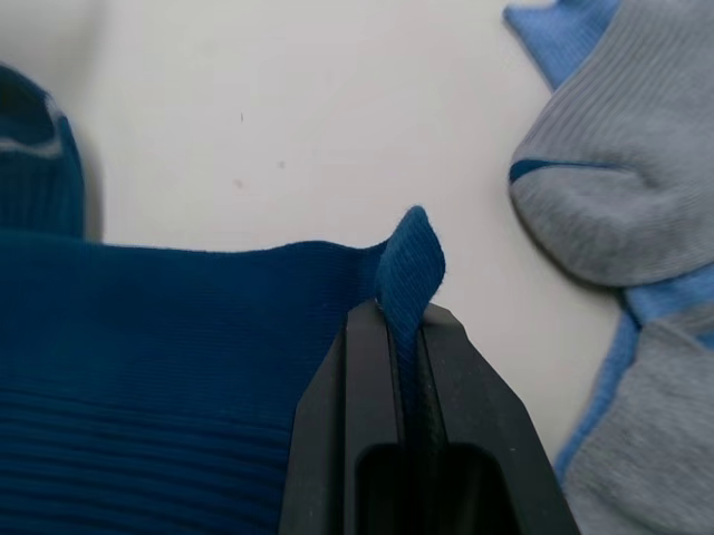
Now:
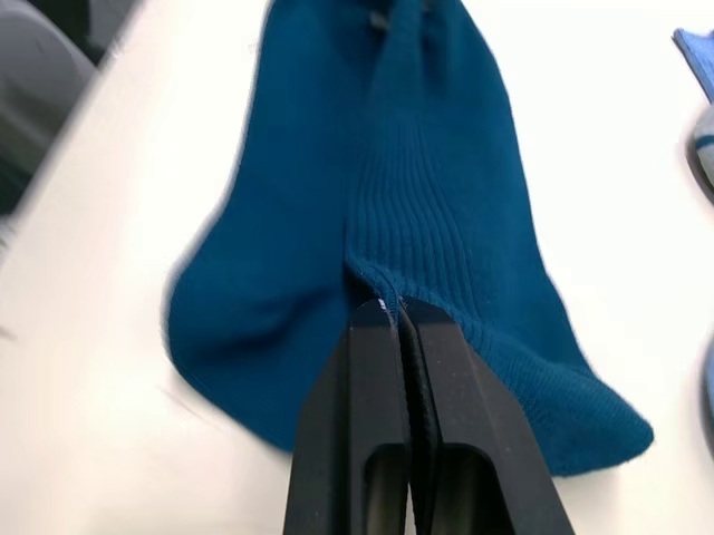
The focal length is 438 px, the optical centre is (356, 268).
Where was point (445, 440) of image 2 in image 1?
on the gripper
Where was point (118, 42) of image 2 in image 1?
out of view
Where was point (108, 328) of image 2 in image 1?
out of view
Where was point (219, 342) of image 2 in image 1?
out of view
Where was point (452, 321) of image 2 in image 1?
on the gripper
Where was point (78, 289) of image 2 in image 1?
out of view
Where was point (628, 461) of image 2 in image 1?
out of view
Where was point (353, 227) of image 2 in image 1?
out of view
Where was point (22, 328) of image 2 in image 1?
out of view
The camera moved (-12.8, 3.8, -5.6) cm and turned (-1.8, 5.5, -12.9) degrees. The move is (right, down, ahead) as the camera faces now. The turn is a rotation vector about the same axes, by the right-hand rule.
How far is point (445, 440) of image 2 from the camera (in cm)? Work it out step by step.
Match in image 1: it moves with the camera, so can't triangulate
Depth by eye ≈ 5.7 cm
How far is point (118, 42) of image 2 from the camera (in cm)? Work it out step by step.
Match in image 1: out of view, so can't triangulate
Depth by eye ≈ 15.6 cm
